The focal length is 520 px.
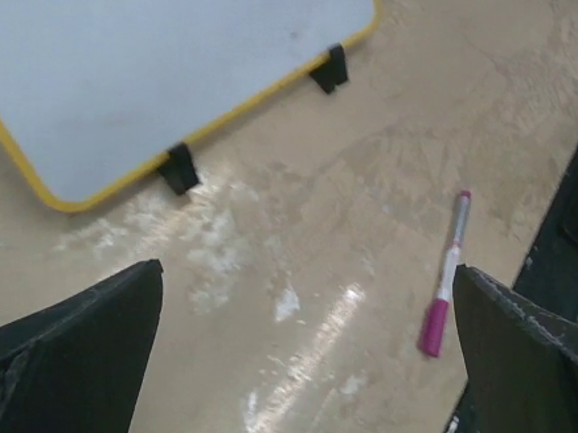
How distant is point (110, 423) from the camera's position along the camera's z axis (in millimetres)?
120

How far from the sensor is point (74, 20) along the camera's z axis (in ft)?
0.92

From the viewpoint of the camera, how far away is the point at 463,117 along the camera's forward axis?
0.46 m

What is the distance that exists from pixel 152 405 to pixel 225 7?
0.25 m

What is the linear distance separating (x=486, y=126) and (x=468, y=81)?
0.160 ft

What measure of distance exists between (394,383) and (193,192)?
18.9cm

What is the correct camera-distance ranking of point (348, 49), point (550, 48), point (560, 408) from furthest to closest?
1. point (550, 48)
2. point (348, 49)
3. point (560, 408)

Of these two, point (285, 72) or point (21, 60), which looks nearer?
point (21, 60)

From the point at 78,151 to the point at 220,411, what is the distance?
17.1 centimetres

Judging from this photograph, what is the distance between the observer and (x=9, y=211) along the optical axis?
314mm

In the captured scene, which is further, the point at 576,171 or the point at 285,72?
the point at 576,171

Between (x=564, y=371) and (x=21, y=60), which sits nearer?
(x=564, y=371)

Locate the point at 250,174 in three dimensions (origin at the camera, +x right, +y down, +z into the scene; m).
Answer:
(-0.027, -0.030, 0.371)

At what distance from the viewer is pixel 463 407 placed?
363mm

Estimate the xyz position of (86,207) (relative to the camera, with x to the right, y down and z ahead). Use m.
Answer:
(-0.116, -0.006, 0.308)

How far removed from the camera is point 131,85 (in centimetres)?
30.7

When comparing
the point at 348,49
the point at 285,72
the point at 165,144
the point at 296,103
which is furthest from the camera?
the point at 348,49

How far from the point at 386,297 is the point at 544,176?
0.22 meters

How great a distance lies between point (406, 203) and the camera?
0.41 metres

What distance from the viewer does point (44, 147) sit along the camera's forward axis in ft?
0.94

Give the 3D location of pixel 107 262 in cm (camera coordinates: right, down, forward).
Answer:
(-10.8, 2.7, 32.2)

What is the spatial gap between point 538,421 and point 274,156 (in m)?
0.31

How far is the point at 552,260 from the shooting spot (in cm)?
43.3
